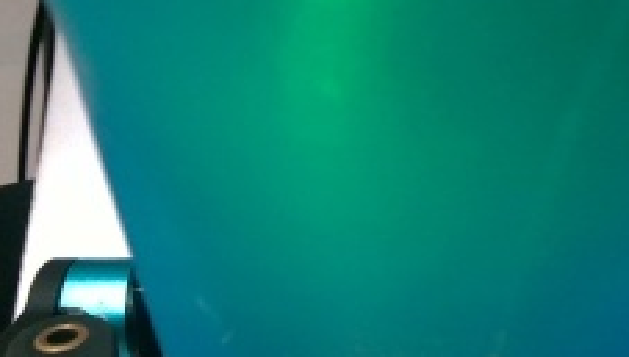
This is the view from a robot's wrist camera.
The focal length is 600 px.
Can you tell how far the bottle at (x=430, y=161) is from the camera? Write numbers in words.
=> Four centimetres
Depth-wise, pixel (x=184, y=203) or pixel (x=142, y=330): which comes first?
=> Pixel (x=184, y=203)
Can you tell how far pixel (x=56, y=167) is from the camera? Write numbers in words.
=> Twenty-six centimetres
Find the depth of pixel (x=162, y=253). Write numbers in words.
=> Five centimetres
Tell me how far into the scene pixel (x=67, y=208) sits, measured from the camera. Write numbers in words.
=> Twenty-four centimetres
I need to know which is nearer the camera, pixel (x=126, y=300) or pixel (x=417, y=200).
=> Pixel (x=417, y=200)
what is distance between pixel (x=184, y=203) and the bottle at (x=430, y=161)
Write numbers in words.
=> Two centimetres
